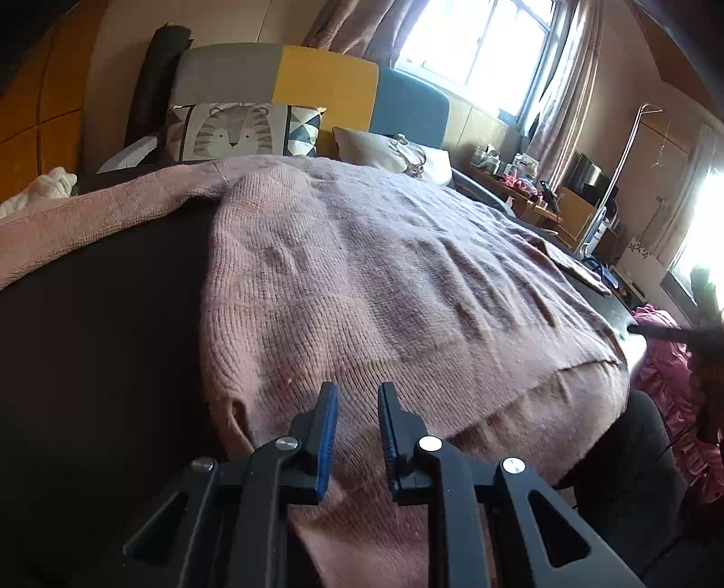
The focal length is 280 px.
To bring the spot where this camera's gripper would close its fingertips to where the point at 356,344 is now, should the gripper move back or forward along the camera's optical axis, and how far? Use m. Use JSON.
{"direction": "forward", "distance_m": 0.024}

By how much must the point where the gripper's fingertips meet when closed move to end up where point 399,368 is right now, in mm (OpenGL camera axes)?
(24, 7, -24)

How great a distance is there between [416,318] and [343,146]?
85.8 cm

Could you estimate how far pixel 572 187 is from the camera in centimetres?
176.8

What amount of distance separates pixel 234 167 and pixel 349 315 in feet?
0.99

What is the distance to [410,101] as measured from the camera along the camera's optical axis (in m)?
0.87

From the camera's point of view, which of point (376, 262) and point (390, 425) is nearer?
point (390, 425)

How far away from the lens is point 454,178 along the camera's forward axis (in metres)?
1.01

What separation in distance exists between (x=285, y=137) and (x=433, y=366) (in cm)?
84.2

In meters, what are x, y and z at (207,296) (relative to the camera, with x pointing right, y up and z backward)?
(-0.085, 0.012, -0.145)

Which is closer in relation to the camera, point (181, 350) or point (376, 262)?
point (181, 350)

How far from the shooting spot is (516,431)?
14.5 centimetres

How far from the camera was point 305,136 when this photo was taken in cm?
74.7

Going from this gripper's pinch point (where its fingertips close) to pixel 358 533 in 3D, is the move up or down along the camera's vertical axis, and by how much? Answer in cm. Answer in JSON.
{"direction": "down", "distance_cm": 4.8}

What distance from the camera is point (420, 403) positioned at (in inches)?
5.57

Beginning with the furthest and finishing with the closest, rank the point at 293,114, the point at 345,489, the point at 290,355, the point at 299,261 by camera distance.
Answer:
the point at 293,114 > the point at 299,261 > the point at 290,355 > the point at 345,489

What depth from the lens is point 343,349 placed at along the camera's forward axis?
0.489ft

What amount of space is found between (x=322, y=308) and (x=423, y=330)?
0.07m

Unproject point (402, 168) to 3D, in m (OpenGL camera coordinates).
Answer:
(0.160, 0.513, -0.857)

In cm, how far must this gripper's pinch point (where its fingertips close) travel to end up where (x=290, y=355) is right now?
3.6

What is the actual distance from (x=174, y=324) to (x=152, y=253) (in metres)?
0.09

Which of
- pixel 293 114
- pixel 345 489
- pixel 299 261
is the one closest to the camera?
pixel 345 489

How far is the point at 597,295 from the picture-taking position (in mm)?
491

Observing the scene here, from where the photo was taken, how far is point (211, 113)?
23.66 inches

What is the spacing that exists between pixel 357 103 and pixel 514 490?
1.12m

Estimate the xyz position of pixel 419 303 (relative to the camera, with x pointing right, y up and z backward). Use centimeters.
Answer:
(4.6, 1.0, -20.1)

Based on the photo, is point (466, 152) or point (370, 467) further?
point (466, 152)
